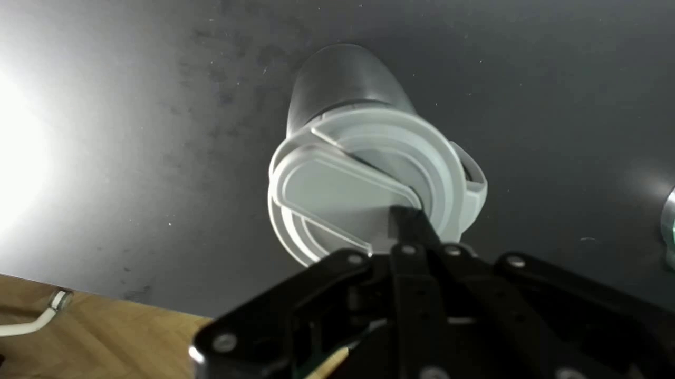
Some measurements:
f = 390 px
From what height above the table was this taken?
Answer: 15.2 inches
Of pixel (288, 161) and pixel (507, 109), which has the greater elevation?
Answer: Pixel (288, 161)
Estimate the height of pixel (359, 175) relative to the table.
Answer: 9.4 inches
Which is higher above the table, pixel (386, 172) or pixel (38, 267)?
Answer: Pixel (386, 172)
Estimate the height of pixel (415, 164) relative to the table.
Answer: 9.4 inches
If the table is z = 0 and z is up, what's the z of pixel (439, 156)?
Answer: 9.3 inches
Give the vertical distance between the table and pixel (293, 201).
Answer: 9.4 inches
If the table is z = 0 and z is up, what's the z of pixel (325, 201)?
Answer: 9.4 inches
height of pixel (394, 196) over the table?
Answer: 9.4 inches
